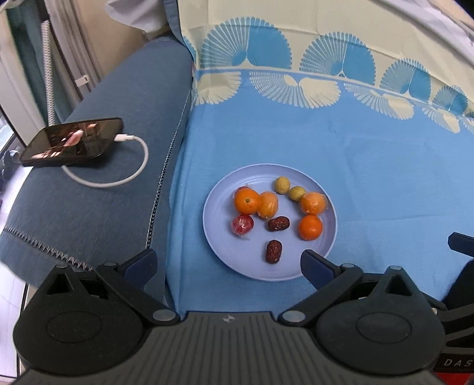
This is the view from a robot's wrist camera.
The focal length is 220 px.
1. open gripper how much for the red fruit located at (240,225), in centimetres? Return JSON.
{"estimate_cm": 3.4}
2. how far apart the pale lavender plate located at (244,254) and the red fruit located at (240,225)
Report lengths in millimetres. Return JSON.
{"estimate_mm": 42}
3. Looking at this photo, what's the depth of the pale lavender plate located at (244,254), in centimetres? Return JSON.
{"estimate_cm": 30.6}
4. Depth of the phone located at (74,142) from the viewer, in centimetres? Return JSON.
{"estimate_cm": 22.0}
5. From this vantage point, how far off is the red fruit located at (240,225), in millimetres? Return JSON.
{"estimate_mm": 309}
